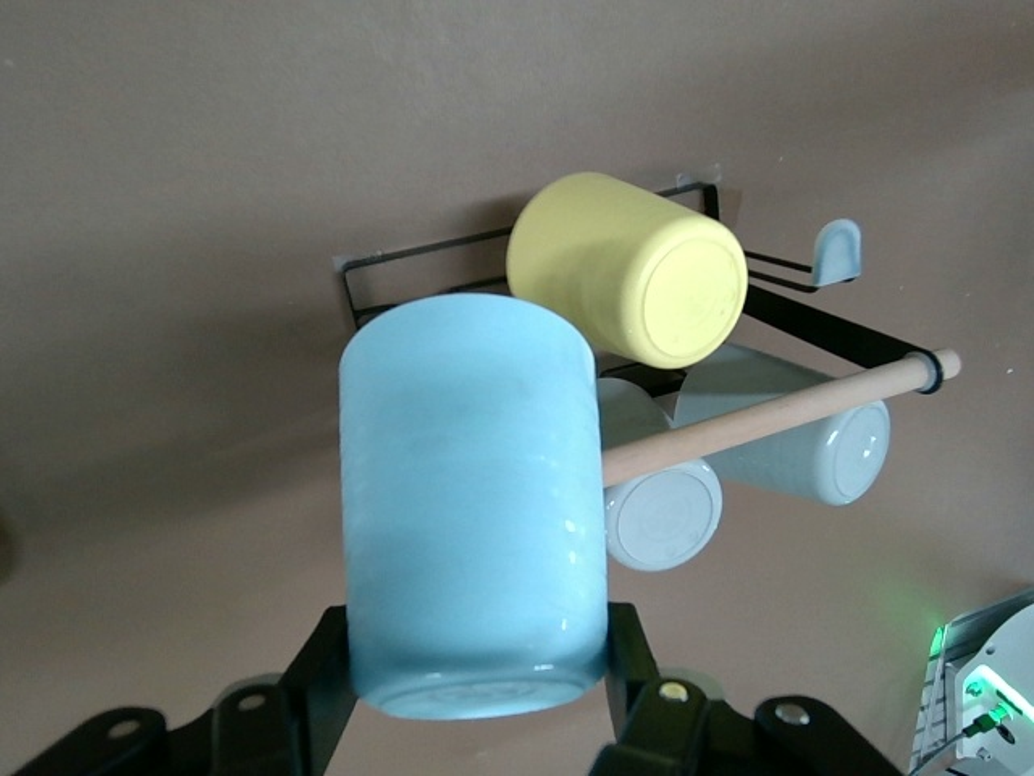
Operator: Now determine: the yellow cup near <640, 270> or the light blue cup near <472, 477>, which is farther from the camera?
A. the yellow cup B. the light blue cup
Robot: A
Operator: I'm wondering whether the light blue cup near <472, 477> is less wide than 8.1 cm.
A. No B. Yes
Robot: B
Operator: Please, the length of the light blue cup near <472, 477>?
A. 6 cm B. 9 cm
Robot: B
